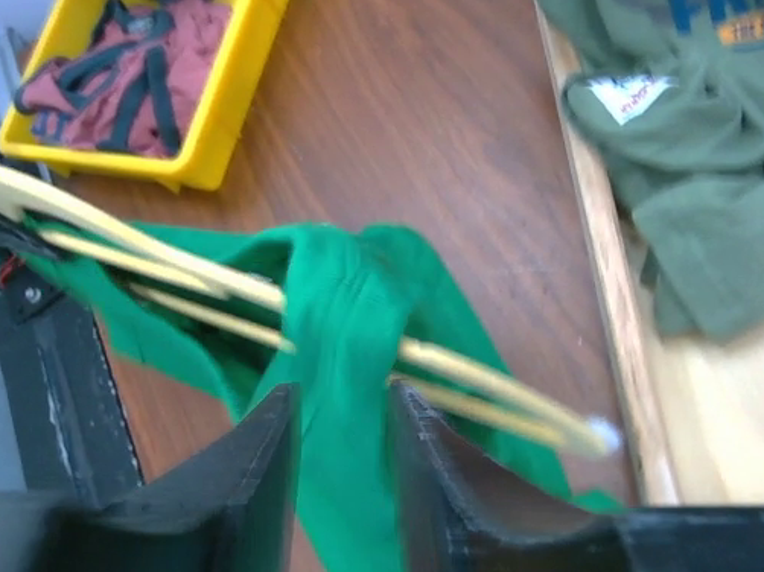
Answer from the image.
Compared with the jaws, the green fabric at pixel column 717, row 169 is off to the right.
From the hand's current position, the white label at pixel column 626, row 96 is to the right.
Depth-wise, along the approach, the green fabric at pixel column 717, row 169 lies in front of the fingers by 0.178 m.
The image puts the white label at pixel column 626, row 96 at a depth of 0.322 m.
